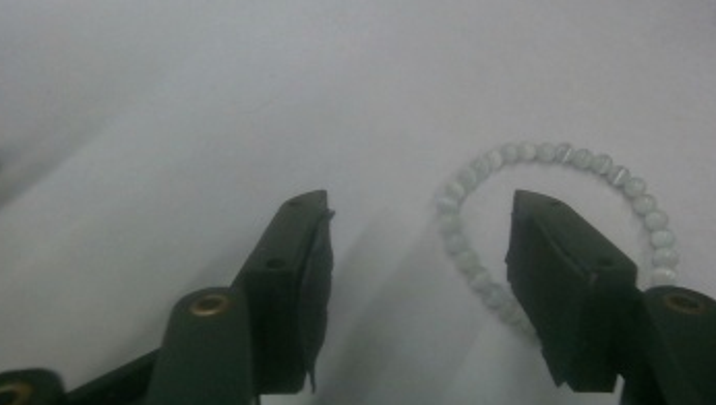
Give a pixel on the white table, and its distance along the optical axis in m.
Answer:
(249, 65), 0.163 m

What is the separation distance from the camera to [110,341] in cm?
11.2

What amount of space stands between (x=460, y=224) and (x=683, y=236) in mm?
63

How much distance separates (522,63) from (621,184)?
0.189 feet

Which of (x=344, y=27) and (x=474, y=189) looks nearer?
(x=474, y=189)

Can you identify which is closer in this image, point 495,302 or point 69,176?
point 495,302

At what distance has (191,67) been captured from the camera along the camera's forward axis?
0.164 meters

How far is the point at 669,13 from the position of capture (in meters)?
0.175

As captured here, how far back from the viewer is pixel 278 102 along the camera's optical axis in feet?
0.502

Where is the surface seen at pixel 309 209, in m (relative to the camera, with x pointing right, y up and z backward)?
(-0.009, -0.001, -0.088)

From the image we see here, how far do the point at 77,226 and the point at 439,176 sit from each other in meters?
0.105

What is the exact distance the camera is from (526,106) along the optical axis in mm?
149

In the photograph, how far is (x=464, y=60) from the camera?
0.530 feet

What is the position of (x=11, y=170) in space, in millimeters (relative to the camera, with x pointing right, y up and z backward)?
(-106, 10, -141)

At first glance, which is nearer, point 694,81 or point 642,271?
point 642,271

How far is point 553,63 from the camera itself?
0.160 meters

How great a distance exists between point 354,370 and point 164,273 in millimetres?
57

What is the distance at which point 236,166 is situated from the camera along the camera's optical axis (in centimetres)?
13.9

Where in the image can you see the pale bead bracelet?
(476, 265)
